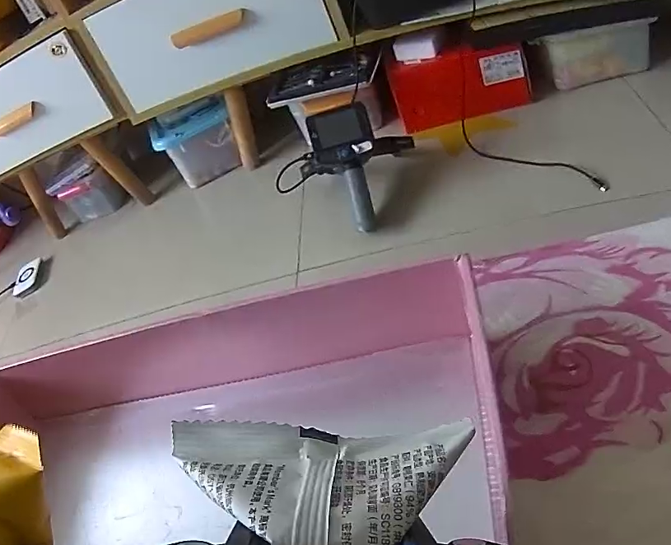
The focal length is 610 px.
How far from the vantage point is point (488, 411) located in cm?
18.0

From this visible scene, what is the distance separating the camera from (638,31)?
905mm

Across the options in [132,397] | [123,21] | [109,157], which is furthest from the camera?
[109,157]

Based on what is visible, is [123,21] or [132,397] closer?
[132,397]

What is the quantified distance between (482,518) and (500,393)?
0.178ft

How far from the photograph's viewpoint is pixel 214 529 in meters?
0.22

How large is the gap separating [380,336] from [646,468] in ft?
0.39

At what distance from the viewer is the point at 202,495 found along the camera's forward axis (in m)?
0.24

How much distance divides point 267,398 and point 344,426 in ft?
0.14

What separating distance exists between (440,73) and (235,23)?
329 mm

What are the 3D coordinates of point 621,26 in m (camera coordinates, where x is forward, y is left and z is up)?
(0.901, -0.476, 0.435)

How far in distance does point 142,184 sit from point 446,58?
0.61 meters

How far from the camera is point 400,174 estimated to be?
94.6cm

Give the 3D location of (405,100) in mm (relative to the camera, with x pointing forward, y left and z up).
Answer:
(968, -112, 283)

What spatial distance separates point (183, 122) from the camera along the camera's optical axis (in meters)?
1.05

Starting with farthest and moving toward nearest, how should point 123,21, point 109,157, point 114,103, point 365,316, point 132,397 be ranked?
point 109,157
point 114,103
point 123,21
point 132,397
point 365,316

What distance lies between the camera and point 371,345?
25.9 cm

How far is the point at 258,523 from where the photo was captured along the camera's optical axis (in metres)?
0.11

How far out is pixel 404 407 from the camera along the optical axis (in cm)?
23.7

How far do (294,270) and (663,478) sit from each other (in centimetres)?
70.4

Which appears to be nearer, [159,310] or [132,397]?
[132,397]

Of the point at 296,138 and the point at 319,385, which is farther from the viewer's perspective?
the point at 296,138

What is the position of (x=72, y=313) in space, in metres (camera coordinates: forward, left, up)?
(0.982, 0.450, -0.059)
